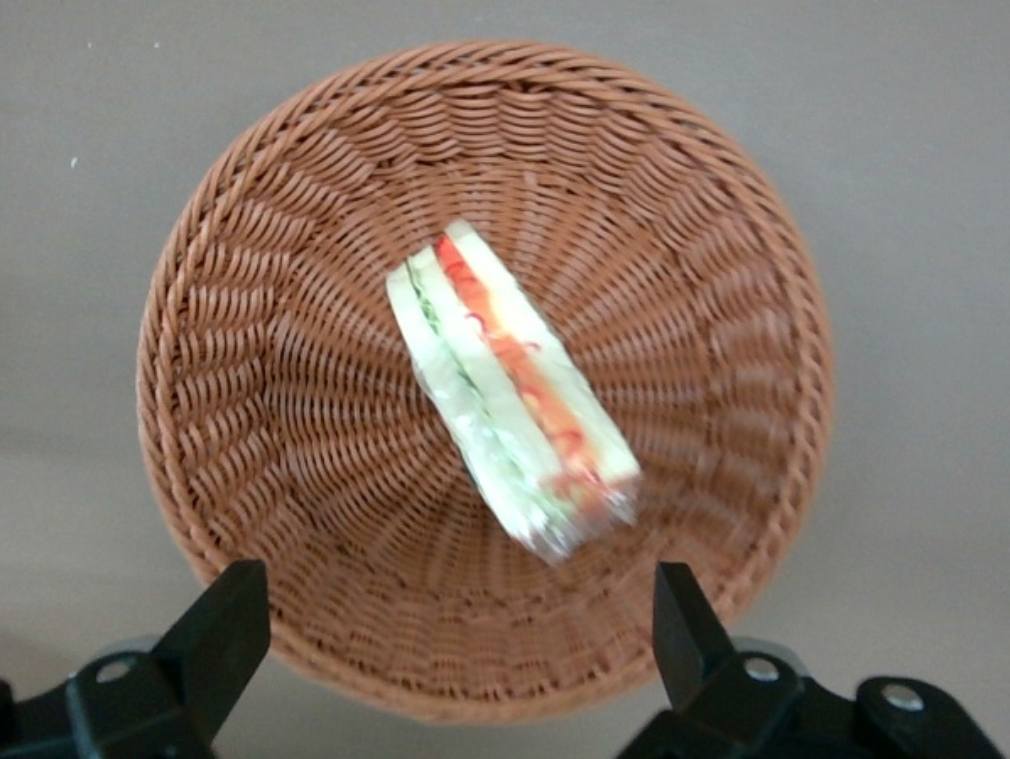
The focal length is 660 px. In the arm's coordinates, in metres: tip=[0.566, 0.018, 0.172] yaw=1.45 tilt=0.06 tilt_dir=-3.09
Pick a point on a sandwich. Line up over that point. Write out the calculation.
Sandwich: pixel (507, 387)
Where the gripper would land: (480, 492)
Error right in the picture ~ 0.010 m
Error up in the picture ~ 0.034 m
Picture right, in the arm's axes = (cos(yaw), sin(yaw)) = (cos(1.45), sin(1.45)) = (0.121, 0.993)
Picture up, in the arm's axes = (-sin(yaw), cos(yaw)) = (-0.993, 0.121)
Move = error right * picture right + error up * picture up = 0.010 * (0.121, 0.993) + 0.034 * (-0.993, 0.121) = (-0.033, 0.014) m
New position = tip + move = (0.566, 0.018) + (-0.033, 0.014) = (0.533, 0.032) m
Distance to move = sqrt((-0.033)**2 + 0.014**2) = 0.036 m
Lined up before the move (within 0.02 m)? 0.036 >= 0.02, so no
